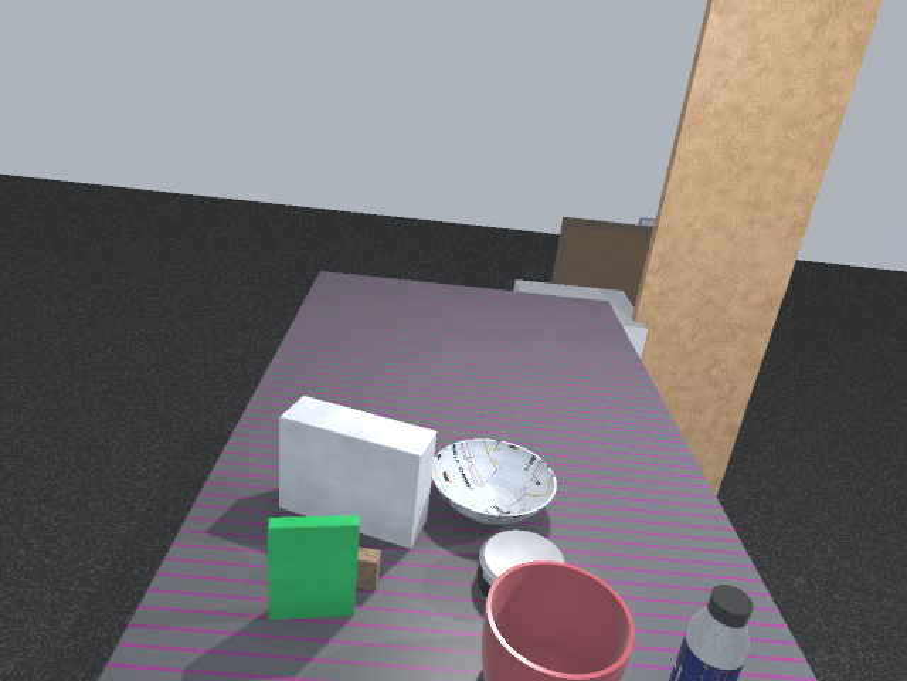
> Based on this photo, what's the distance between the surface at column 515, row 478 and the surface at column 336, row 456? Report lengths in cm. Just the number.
22
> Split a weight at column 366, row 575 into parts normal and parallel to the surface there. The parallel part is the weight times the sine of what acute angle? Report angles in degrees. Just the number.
90
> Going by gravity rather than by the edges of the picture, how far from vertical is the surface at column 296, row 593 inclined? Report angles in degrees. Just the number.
0
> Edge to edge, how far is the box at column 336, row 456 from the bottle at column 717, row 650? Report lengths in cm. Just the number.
26
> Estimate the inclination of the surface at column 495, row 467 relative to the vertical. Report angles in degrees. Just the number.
46
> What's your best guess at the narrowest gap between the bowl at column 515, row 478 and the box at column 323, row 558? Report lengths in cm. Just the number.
13
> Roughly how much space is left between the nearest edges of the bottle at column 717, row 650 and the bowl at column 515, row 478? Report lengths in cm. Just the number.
19
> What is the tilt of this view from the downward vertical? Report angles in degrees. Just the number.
65
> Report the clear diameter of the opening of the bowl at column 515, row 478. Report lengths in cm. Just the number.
13
